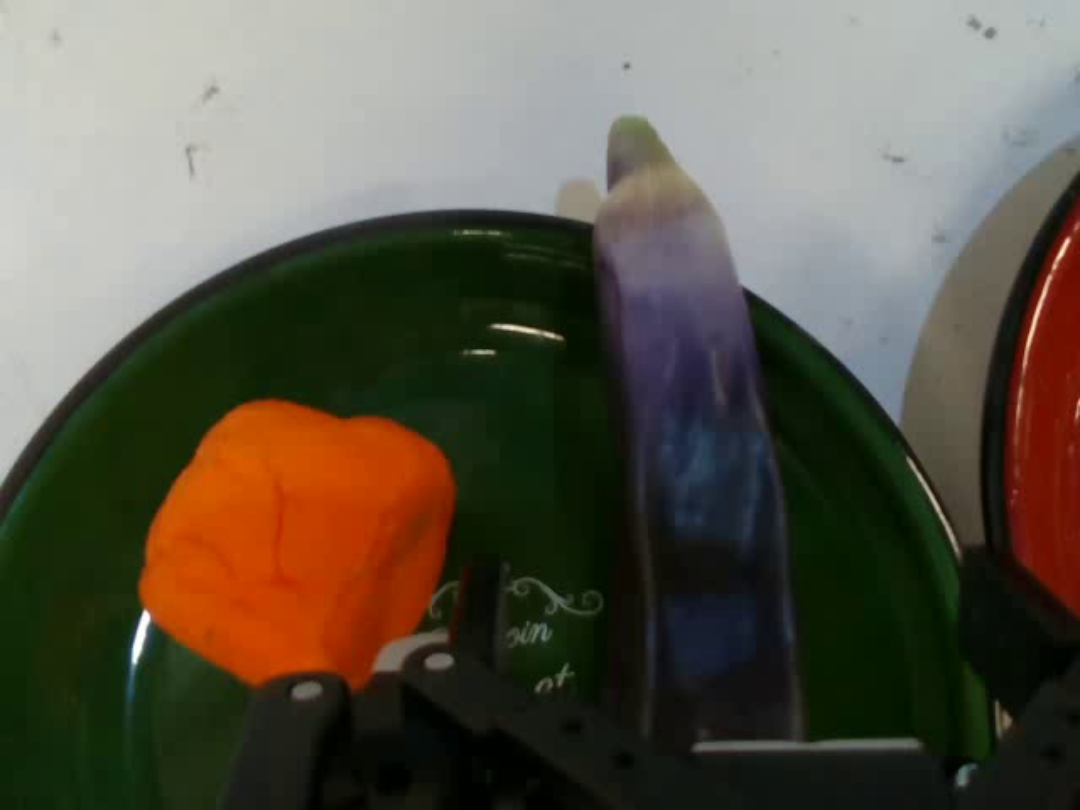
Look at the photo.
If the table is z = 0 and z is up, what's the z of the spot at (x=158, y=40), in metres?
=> 0.000 metres
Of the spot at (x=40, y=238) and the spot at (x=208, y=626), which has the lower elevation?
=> the spot at (x=40, y=238)
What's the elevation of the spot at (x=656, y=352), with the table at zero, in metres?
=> 0.056 metres
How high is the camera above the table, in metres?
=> 0.254 metres
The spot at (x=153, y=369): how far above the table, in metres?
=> 0.027 metres
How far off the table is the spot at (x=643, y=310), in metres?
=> 0.057 metres
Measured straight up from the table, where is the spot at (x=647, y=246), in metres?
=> 0.058 metres
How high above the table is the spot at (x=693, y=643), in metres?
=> 0.050 metres
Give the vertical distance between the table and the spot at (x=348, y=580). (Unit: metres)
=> 0.058 metres
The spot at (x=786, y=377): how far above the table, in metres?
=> 0.025 metres
